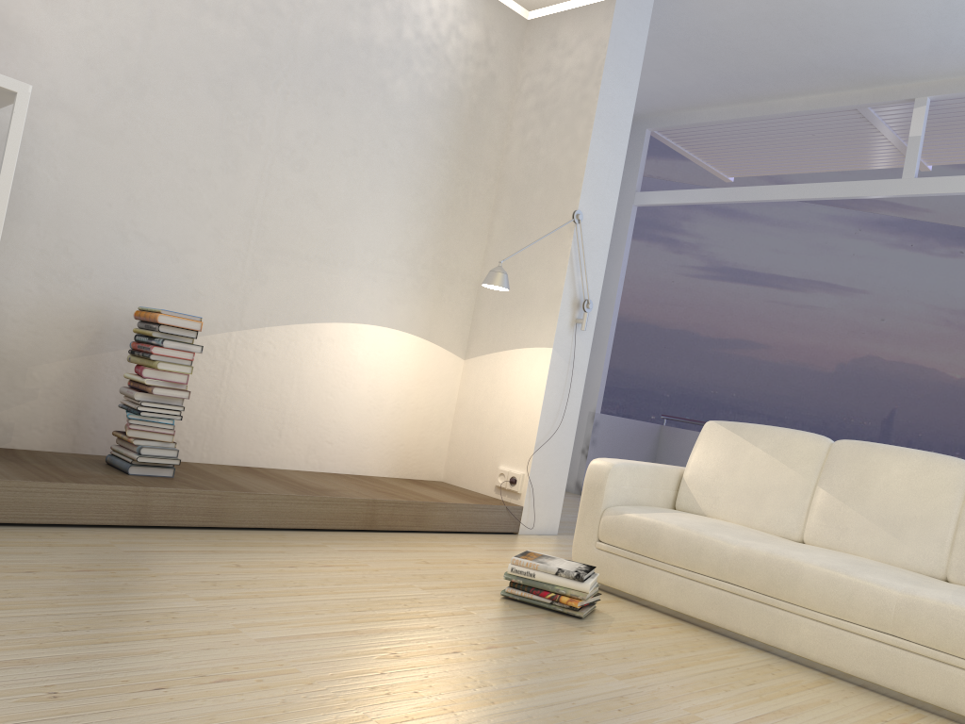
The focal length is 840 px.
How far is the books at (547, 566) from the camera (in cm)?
326.7
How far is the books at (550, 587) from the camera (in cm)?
326.3
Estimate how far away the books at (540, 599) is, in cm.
326.3
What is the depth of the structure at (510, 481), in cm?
487.5
